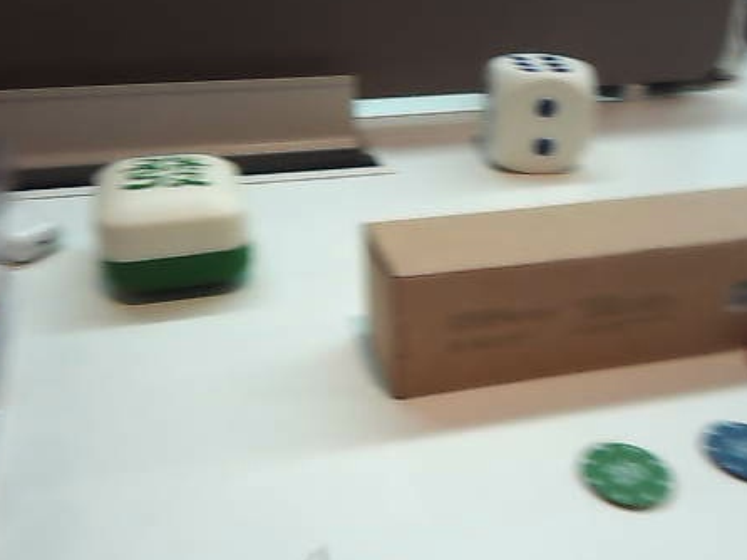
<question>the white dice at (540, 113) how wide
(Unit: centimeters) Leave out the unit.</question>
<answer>8.7</answer>
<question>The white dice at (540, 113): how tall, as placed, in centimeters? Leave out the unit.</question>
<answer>8.1</answer>
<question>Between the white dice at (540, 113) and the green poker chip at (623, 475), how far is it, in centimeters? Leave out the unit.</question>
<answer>36.7</answer>
